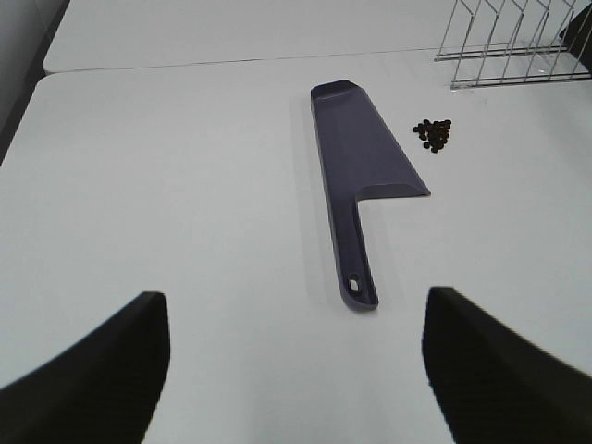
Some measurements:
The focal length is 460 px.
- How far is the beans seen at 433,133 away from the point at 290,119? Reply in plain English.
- The straight-line distance between the beans seen at 433,133 and the point at 290,119 is 17.9 centimetres.
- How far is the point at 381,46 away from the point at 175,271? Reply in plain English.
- The straight-line distance between the point at 381,46 and the point at 175,271 is 47.7 centimetres.
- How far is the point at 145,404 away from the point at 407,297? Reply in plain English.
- The straight-line distance between the point at 145,404 and the point at 407,297 is 34.4 centimetres.
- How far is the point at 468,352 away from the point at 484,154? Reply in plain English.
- The straight-line distance between the point at 468,352 and the point at 484,154 is 49.5 centimetres.
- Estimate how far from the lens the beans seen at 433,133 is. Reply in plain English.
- The camera is separated from the beans seen at 433,133 by 56.8 centimetres.
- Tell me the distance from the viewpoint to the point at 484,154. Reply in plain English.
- Relative to the camera, the point at 484,154 sits at a depth of 54.4 centimetres.
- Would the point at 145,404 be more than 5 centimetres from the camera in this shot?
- Yep.
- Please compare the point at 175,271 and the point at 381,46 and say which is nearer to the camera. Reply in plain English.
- Weighing the point at 175,271 against the point at 381,46 for camera distance, the nearer is the point at 175,271.
